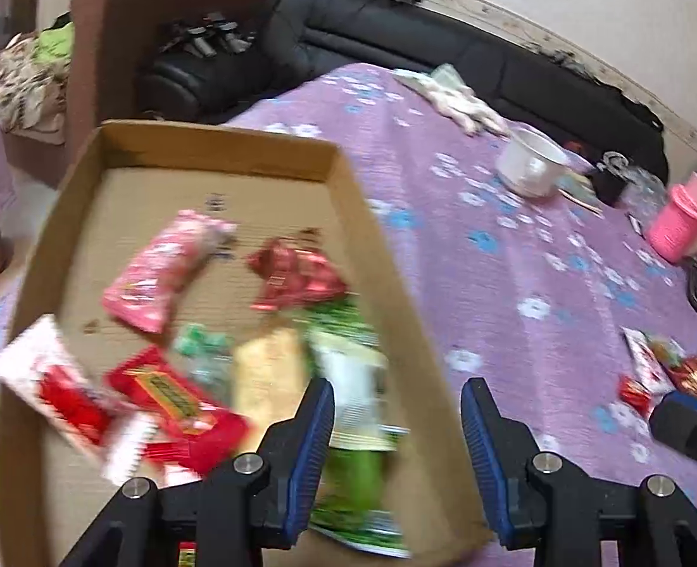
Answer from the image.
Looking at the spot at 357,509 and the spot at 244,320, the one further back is the spot at 244,320.
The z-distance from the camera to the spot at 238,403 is 166 millimetres.
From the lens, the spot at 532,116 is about 1300 millimetres away.
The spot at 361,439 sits 148 millimetres from the camera.
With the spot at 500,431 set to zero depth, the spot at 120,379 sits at 67 millimetres.
